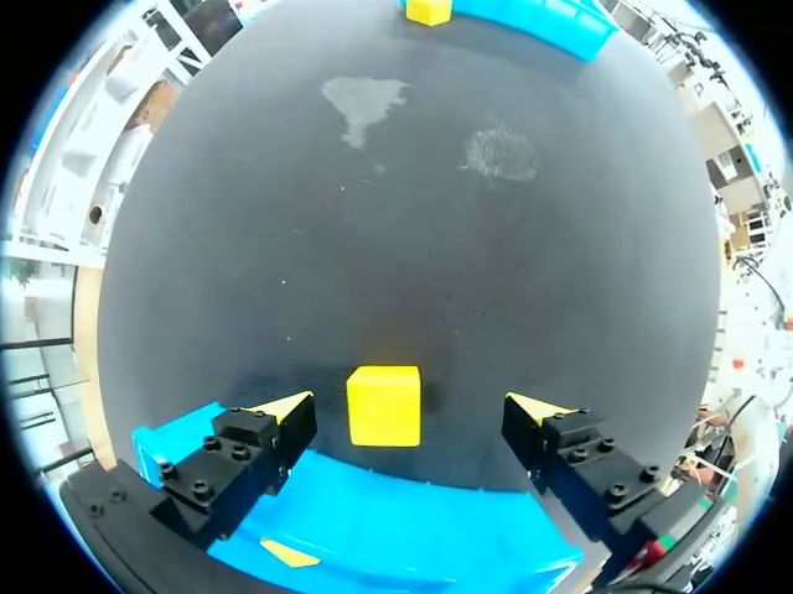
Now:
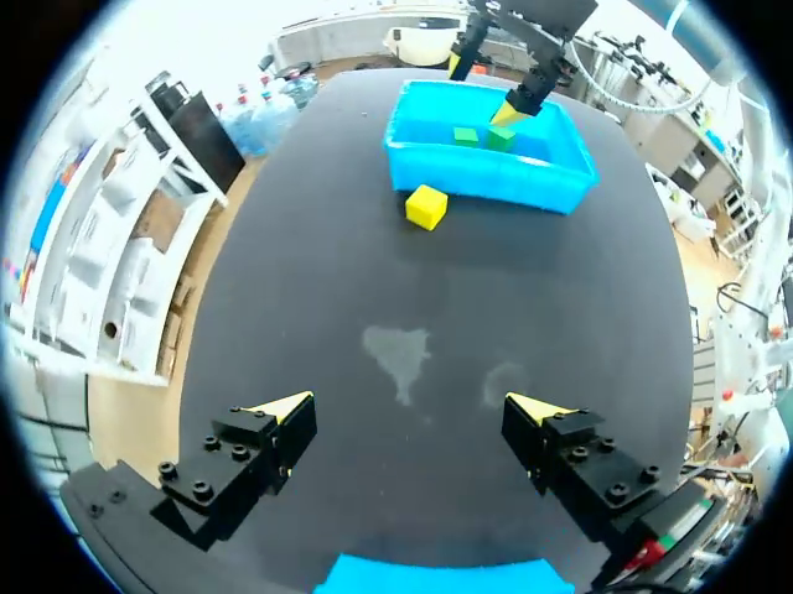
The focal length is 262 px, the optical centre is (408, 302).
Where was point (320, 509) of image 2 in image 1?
[203, 317]
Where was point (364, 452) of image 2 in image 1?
[278, 213]
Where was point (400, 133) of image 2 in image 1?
out of view
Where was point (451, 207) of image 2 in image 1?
[457, 20]
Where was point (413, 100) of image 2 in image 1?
out of view
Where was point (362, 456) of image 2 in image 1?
[273, 219]
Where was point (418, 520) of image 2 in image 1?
[332, 353]
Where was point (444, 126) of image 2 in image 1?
out of view
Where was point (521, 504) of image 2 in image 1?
[517, 367]
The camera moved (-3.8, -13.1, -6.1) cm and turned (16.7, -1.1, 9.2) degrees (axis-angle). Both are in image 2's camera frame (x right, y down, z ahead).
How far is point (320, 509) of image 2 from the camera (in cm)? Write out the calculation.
Match in image 1: (203, 317)
Lens distortion: too large to triangulate
Depth ≈ 18.0 cm
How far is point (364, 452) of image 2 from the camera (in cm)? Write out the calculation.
Match in image 1: (278, 213)
Lens distortion: too large to triangulate
Depth ≈ 19.9 cm
